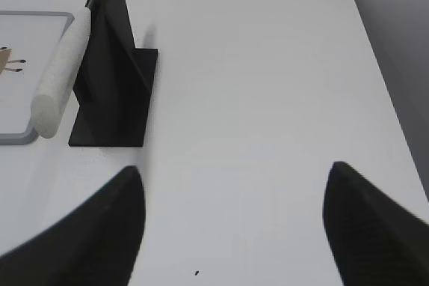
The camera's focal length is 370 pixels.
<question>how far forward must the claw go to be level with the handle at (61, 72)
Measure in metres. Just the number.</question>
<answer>0.160</answer>
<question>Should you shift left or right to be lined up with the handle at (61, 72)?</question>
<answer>left</answer>
